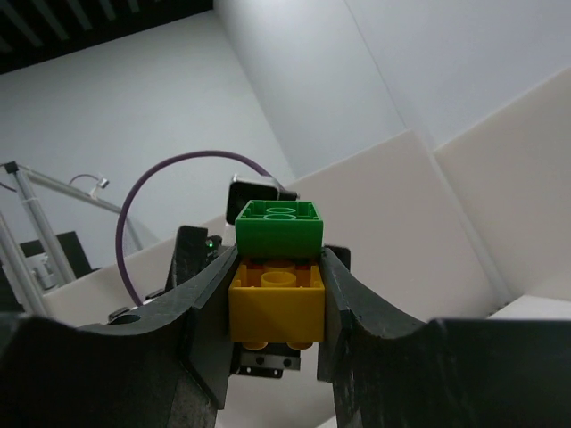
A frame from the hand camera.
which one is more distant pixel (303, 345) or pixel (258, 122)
Between pixel (258, 122) and pixel (303, 345), the one that lies farther from the camera is pixel (258, 122).

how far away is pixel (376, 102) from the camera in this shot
From the lens, pixel (376, 102) is about 116.0 centimeters away.

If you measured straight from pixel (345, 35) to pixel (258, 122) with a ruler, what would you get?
The straight-line distance between pixel (345, 35) and pixel (258, 122) is 114.6 centimeters.

